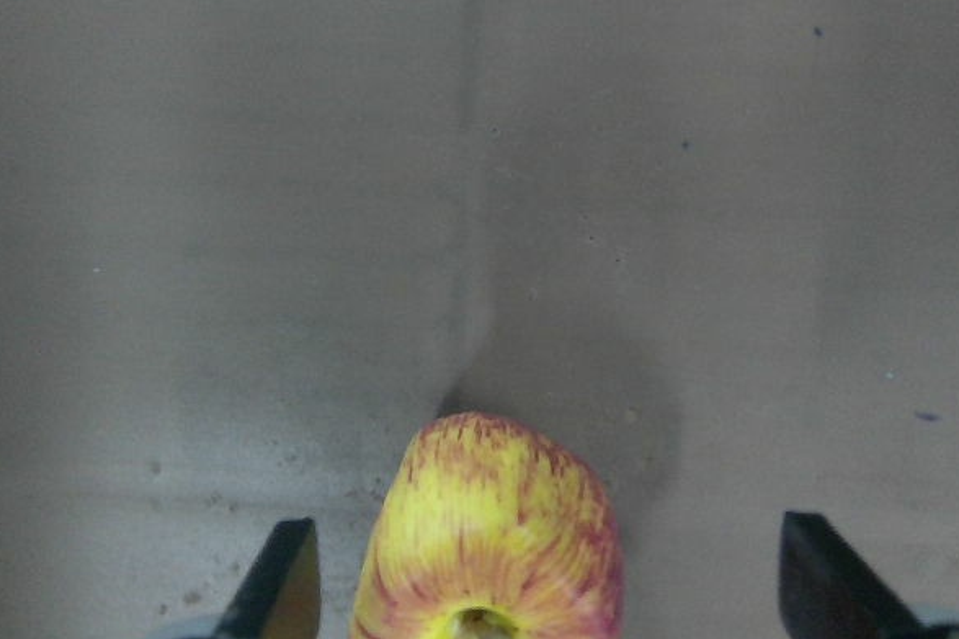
- distance left right from fingers to the apple in inches?
- 0.4 inches to the left
